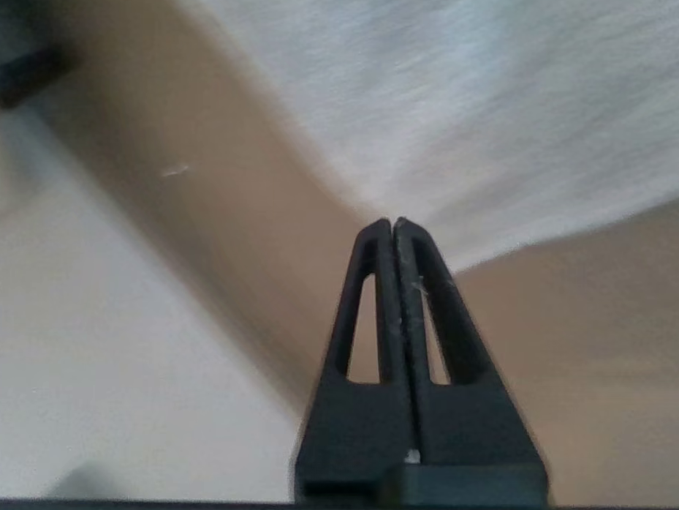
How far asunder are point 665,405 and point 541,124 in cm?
19.2

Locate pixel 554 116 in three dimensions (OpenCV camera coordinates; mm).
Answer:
(109, -70, 233)

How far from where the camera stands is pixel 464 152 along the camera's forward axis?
0.965 feet

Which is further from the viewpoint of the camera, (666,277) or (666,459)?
(666,459)

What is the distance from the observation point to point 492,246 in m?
0.321

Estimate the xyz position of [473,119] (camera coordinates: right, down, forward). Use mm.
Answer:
(79, -80, 273)

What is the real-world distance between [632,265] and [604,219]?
2.9 centimetres

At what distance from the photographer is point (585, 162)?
0.770 feet

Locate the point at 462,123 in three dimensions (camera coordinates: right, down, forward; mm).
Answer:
(74, -80, 281)

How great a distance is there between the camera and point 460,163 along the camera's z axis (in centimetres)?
30.1

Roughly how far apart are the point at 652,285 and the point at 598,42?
128 millimetres

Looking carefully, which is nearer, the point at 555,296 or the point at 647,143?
the point at 647,143

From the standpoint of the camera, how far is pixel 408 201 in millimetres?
366

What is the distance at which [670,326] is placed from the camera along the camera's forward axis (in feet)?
0.807

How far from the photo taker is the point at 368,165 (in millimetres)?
373

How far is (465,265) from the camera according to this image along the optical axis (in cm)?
35.3

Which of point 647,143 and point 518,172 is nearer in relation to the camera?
point 647,143

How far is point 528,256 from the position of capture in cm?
29.8

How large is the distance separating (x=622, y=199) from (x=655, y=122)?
44 mm

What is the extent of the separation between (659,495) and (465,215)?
248mm

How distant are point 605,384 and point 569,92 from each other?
0.200m
